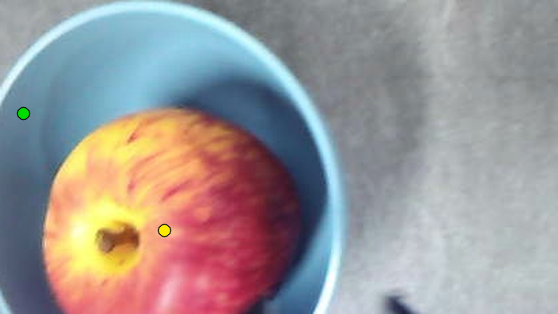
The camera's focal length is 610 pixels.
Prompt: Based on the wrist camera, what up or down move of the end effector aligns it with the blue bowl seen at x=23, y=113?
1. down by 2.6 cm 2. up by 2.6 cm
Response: 2. up by 2.6 cm

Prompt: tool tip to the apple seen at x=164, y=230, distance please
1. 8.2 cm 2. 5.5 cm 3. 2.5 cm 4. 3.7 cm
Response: 2. 5.5 cm

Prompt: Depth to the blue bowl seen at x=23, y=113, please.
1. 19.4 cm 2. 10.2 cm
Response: 1. 19.4 cm

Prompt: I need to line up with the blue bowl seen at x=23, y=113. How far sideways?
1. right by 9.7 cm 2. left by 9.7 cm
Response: 2. left by 9.7 cm

